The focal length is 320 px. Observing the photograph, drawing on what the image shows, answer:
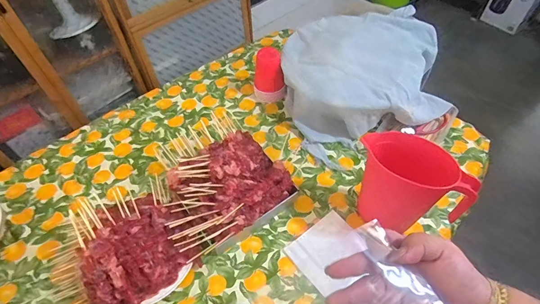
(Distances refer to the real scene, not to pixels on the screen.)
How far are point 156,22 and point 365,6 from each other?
3.489ft

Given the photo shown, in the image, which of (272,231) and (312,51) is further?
(312,51)

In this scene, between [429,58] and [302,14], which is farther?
[302,14]

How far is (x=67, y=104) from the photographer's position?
114.4 centimetres

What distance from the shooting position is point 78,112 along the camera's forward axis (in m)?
1.18

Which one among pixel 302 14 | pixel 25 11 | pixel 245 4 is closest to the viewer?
pixel 25 11

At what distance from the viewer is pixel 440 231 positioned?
725 millimetres

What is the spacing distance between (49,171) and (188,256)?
1.550ft

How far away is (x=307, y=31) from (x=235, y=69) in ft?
0.89

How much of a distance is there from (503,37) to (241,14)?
1.75 m

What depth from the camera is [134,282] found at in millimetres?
592

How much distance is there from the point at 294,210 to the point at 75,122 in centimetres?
93.6

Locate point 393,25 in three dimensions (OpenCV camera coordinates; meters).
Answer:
(0.366, -0.373, 0.949)

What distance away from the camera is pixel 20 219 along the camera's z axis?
2.479ft

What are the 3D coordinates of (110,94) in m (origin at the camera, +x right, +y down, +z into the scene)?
(-0.635, -0.228, 1.275)

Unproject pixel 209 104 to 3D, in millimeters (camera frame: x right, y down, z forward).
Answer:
(-186, -145, 978)

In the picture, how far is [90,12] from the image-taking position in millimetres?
1050

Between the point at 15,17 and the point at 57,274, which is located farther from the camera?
the point at 15,17

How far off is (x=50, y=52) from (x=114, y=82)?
0.737 feet

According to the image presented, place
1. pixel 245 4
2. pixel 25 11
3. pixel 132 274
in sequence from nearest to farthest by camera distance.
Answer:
pixel 132 274 → pixel 25 11 → pixel 245 4

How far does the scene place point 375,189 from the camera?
2.076 ft

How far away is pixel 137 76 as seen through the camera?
1.28 metres

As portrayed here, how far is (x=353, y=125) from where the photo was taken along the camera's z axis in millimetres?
841
